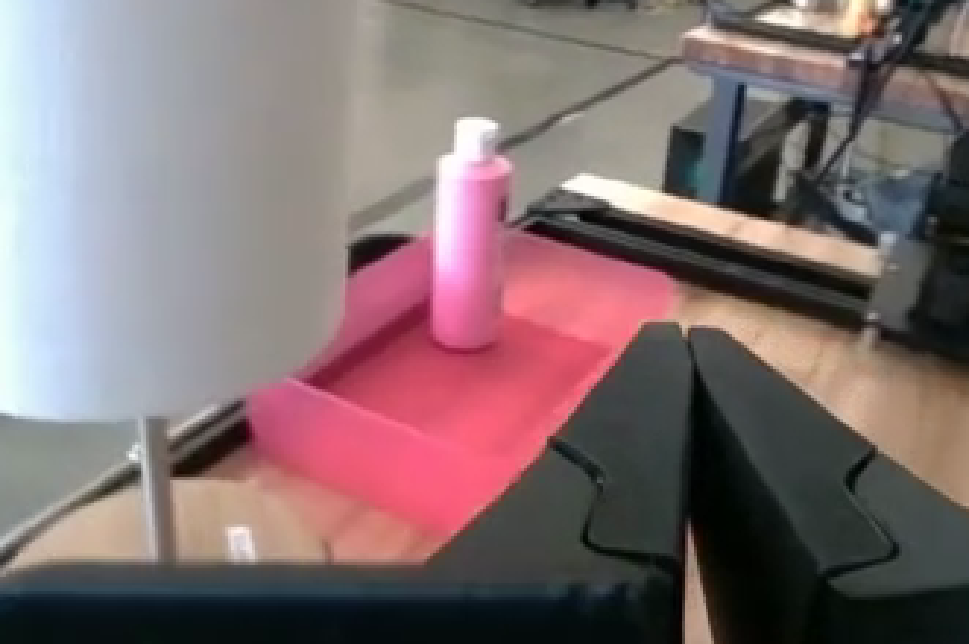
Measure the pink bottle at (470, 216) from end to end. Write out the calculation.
Physical size: about 16.8 cm
Edges: (462, 350), (477, 119)
Size in pixels = sqrt((477 - 462)^2 + (350 - 119)^2) = 231 px
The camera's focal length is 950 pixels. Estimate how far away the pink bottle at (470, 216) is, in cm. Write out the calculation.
Depth = focal length * physical size / size in pixels = 950 * 16.8 / 231 = 69.1 cm
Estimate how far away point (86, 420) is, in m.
0.299
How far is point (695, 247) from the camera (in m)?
0.894
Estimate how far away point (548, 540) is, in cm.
6.1
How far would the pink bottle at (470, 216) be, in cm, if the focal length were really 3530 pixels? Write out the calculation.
Depth = focal length * physical size / size in pixels = 3530 * 16.8 / 231 = 256.7 cm
